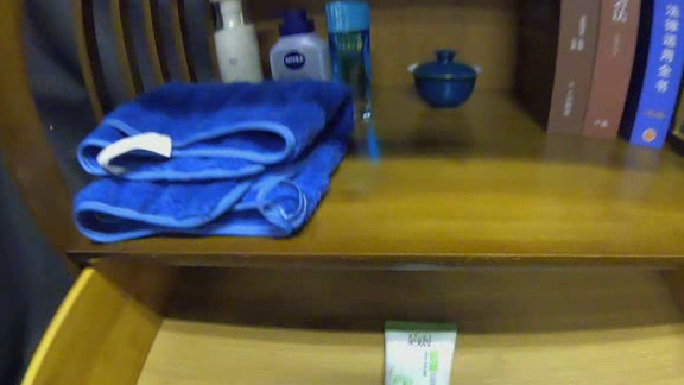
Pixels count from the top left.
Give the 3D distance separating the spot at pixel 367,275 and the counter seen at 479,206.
Around 15.3cm.
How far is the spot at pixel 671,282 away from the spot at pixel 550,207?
About 20.9cm, straight-line.
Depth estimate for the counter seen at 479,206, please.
Approximately 22.6cm.
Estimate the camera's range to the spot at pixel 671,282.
26.7cm, roughly.
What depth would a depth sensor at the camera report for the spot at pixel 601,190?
It's roughly 23.0cm from the lens.
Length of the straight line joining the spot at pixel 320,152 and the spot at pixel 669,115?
It's about 32.9cm.
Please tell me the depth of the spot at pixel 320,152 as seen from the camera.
Maybe 27.1cm.
